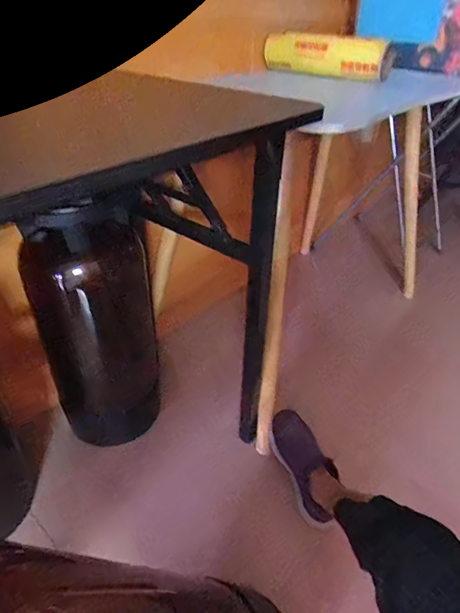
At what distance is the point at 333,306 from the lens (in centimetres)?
173.7

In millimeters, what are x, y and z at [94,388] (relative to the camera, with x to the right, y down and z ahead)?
(-277, 168, 849)

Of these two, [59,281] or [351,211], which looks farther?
[351,211]

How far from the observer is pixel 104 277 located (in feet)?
2.59

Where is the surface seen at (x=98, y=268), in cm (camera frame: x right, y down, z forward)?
(-24.8, -7.2, 78.3)

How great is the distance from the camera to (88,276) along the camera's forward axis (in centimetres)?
77.8

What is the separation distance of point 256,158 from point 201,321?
19.64 inches

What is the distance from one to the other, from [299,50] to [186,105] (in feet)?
1.83

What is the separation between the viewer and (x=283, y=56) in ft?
3.49

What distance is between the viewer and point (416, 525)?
18.72 inches

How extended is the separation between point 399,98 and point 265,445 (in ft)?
3.43

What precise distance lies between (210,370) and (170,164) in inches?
20.74

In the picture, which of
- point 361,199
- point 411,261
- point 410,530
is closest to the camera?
point 410,530

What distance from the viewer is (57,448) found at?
3.054ft

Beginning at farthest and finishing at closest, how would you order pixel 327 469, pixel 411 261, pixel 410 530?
pixel 411 261
pixel 327 469
pixel 410 530

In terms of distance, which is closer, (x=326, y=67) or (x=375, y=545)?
(x=375, y=545)

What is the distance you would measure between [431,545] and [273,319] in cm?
46.1

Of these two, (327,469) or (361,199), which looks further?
(361,199)

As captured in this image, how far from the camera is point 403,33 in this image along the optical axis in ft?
3.77

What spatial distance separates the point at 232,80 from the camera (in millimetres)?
963

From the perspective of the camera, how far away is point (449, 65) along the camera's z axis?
1089 mm

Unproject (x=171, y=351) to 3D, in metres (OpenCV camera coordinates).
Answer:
(-0.149, 0.114, 1.059)

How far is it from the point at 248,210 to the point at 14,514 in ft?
2.39
